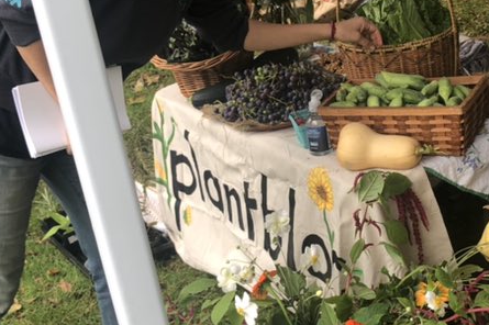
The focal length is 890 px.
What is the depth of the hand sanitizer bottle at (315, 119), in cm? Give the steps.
Opposite edges: (312, 90), (320, 155)
Real size ≈ 21.5 cm
Apparent size = √((320 − 312)² + (155 − 90)²) = 65 px
Distance from the camera = focal length × real size / apparent size = 890 × 21.5 / 65 = 294.4 cm
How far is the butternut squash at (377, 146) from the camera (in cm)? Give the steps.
Opposite edges: (337, 141), (420, 162)
Real size ≈ 26.5 cm
Apparent size = √((420 − 337)² + (162 − 141)²) = 86 px
Distance from the camera = focal length × real size / apparent size = 890 × 26.5 / 86 = 274.2 cm
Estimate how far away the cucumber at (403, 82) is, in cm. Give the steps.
Opposite edges: (374, 78), (425, 84)
Real size ≈ 17.0 cm
Apparent size = √((425 − 374)² + (84 − 78)²) = 51 px
Distance from the camera = focal length × real size / apparent size = 890 × 17.0 / 51 = 296.7 cm
